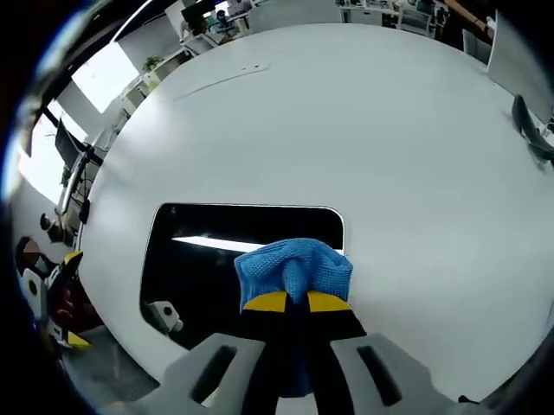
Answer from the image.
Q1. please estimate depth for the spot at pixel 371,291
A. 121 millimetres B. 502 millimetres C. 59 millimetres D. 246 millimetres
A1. A.

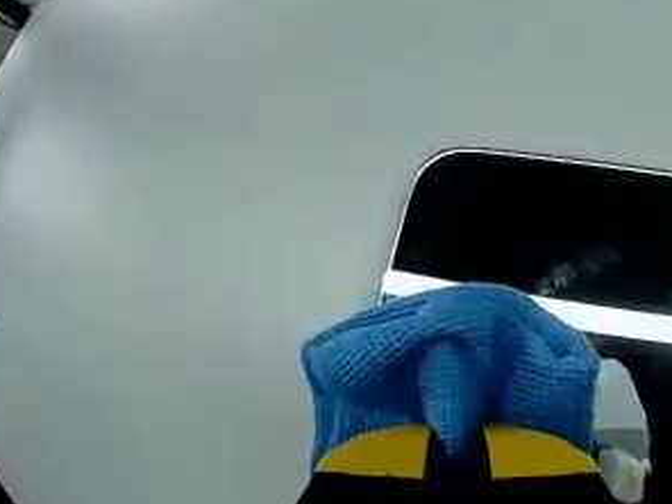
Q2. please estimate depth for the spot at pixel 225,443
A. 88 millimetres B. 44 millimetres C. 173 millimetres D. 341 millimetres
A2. C.

